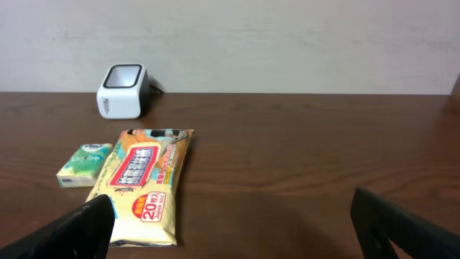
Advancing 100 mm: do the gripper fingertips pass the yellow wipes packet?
No.
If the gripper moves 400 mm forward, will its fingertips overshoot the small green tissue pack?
Yes.
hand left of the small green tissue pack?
No.
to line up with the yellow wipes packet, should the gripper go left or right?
Left.
